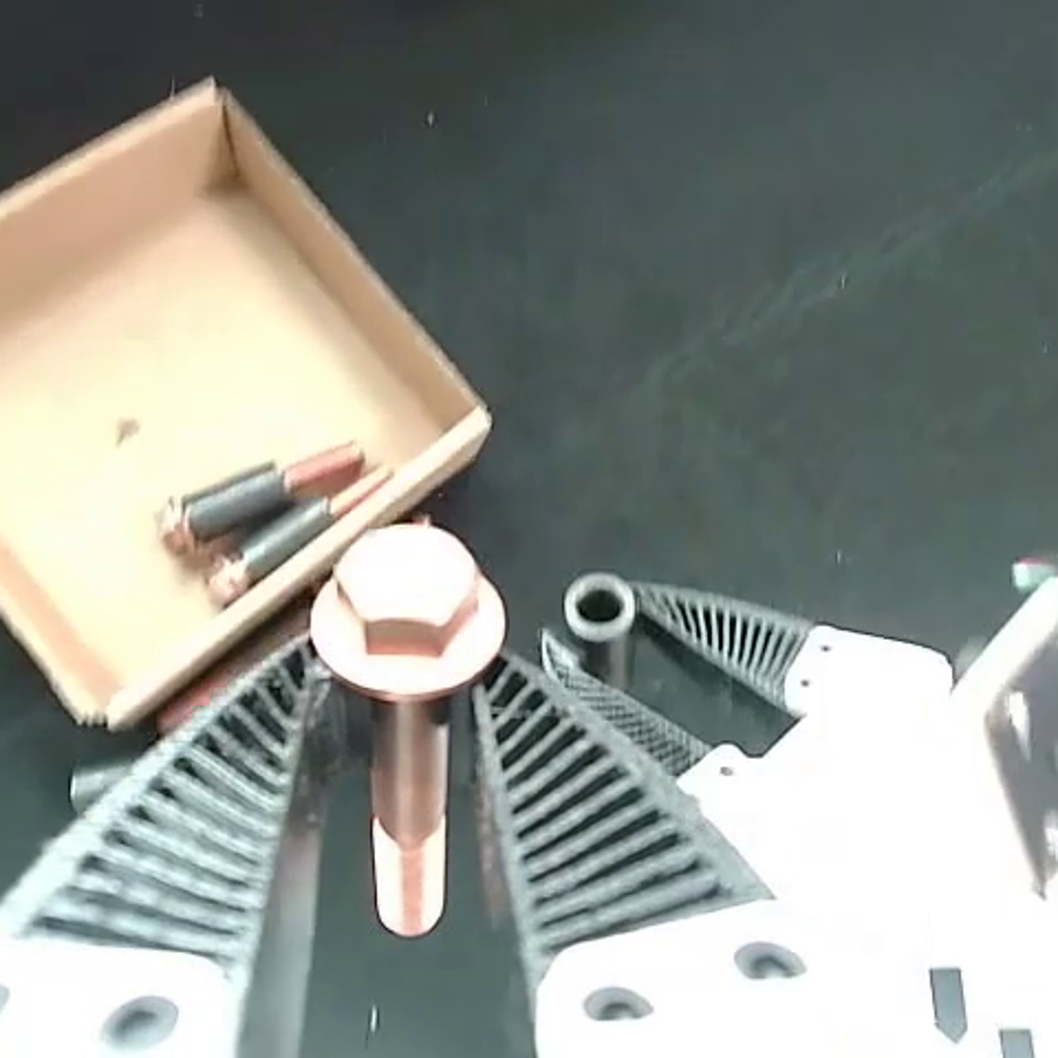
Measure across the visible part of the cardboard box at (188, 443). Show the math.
Actual size ≈ 16.3 cm
Endpoints: (0, 197), (299, 587)
Apparent size = √((299 - 0)² + (587 - 197)²) = 491 px
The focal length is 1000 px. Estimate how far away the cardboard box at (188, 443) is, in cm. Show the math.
Distance from the camera = focal length · actual size / apparent size = 1000 · 16.3 / 491 = 33.2 cm
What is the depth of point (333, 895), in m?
0.324
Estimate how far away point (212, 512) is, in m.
0.337
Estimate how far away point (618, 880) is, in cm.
8.6
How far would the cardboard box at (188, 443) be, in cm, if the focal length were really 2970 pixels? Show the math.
Distance from the camera = focal length · actual size / apparent size = 2970 · 16.3 / 491 = 98.6 cm
